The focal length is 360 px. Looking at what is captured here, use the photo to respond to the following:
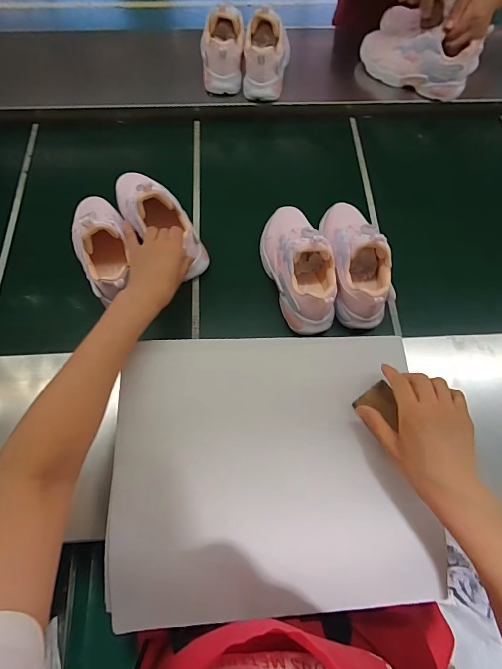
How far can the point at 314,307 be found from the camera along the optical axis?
0.49m

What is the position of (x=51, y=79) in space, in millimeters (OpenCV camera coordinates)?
(-1128, -1446, 2028)

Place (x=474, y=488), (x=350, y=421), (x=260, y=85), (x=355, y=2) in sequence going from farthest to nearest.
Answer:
1. (x=355, y=2)
2. (x=260, y=85)
3. (x=350, y=421)
4. (x=474, y=488)

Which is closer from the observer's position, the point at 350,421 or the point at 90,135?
the point at 350,421

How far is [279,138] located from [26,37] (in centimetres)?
192.8

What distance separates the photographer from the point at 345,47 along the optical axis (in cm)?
87.9

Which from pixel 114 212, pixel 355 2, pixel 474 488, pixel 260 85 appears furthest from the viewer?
pixel 355 2

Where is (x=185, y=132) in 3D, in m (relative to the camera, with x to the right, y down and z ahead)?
(-0.141, -0.435, 0.769)

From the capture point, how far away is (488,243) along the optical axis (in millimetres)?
734

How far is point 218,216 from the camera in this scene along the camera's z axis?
0.92 metres

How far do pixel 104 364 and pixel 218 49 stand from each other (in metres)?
0.59

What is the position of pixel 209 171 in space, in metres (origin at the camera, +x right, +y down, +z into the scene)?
(-0.099, -0.389, 0.852)

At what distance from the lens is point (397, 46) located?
2.213ft

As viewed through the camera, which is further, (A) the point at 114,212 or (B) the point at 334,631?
(A) the point at 114,212

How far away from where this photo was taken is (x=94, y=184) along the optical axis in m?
0.75

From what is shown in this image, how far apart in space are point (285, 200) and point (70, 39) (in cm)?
195.7

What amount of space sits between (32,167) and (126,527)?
2.112 ft

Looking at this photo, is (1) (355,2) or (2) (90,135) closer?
(2) (90,135)

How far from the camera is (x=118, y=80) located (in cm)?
224.5

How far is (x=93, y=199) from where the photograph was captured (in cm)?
57.4

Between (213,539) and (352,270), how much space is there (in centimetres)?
41.1

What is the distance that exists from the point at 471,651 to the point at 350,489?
1.598 feet

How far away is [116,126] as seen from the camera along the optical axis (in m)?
0.73
